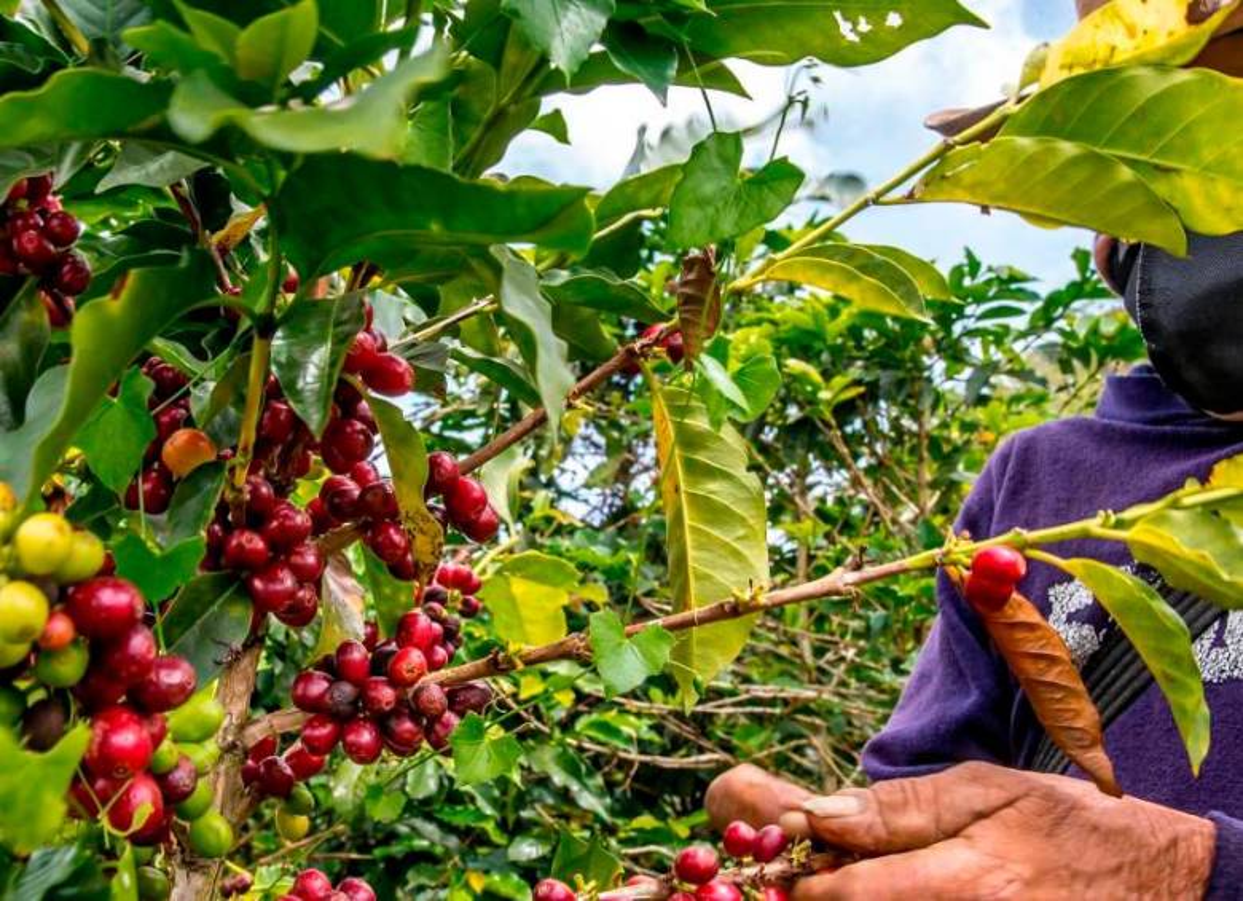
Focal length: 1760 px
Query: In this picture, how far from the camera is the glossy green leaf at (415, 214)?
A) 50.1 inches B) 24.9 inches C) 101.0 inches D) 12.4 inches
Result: B
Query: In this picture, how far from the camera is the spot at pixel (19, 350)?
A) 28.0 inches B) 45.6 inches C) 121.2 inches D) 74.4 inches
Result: A
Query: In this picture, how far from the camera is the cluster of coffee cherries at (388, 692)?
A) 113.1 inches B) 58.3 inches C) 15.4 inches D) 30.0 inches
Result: D
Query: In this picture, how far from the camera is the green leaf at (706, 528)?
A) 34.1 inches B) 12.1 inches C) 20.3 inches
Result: A
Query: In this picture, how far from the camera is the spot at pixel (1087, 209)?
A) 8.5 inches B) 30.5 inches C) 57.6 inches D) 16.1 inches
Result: B
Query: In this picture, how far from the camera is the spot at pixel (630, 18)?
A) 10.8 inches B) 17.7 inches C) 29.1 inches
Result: C
